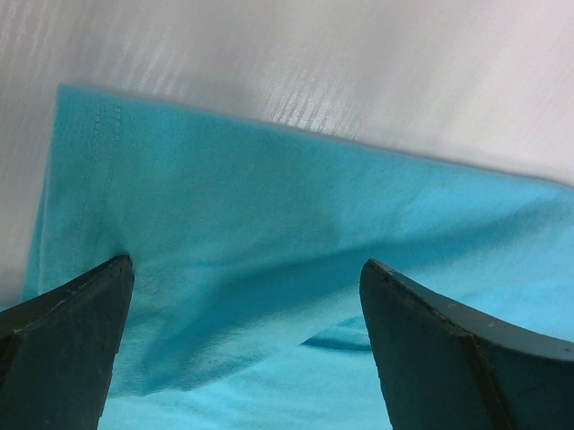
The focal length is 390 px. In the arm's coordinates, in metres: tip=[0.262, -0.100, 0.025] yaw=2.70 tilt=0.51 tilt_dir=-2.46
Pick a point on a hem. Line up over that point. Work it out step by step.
Hem: at (95, 155)
Going straight down, the gripper lands at: (234, 253)
Gap right in the image ~ -0.048 m
Gap up in the image ~ 0.044 m
Image right, in the arm's axes = (cos(yaw), sin(yaw)) = (cos(2.70), sin(2.70)) = (-0.904, 0.427)
Image up, in the arm's axes = (-sin(yaw), cos(yaw)) = (-0.427, -0.904)
Move = gap right * image right + gap up * image up = -0.048 * (-0.904, 0.427) + 0.044 * (-0.427, -0.904) = (0.025, -0.060) m
Target = tip + move = (0.262, -0.100) + (0.025, -0.060) = (0.287, -0.160) m
Distance to move = sqrt(0.025**2 + (-0.060)**2) = 0.065 m
Lined up already (within 0.02 m)? 0.065 >= 0.02, so no
